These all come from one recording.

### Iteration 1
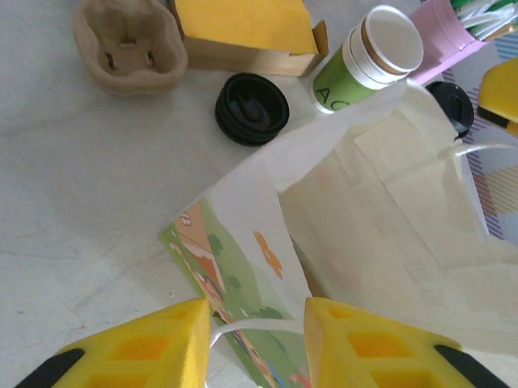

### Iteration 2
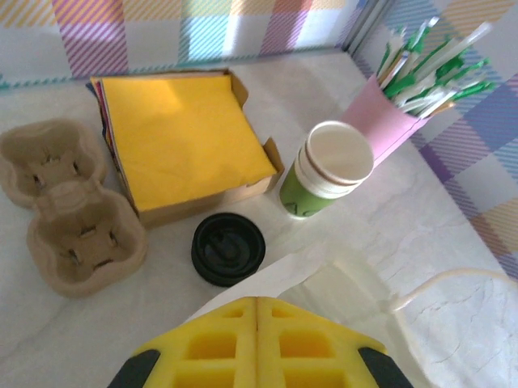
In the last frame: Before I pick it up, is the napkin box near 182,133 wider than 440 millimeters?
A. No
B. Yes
A. No

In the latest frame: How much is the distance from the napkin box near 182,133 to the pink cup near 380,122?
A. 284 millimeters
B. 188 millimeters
A. 284 millimeters

